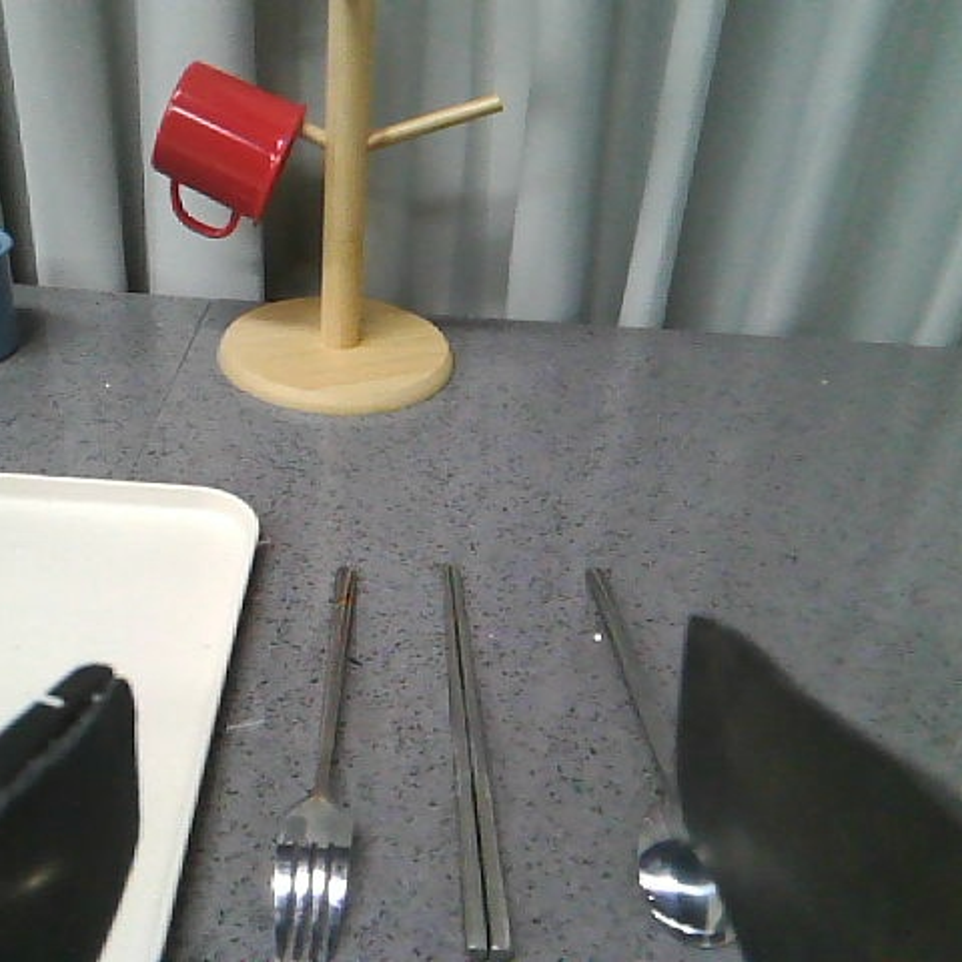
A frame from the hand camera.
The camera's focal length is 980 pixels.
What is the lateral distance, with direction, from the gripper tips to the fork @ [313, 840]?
About 3.1 centimetres to the left, I think.
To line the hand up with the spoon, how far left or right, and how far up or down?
Roughly 8.9 centimetres to the right and 17.4 centimetres down.
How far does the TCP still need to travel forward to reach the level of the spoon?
It's 15.3 centimetres.
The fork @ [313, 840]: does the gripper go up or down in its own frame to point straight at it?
For pointing at the fork @ [313, 840], the required vertical shift in gripper coordinates is down.
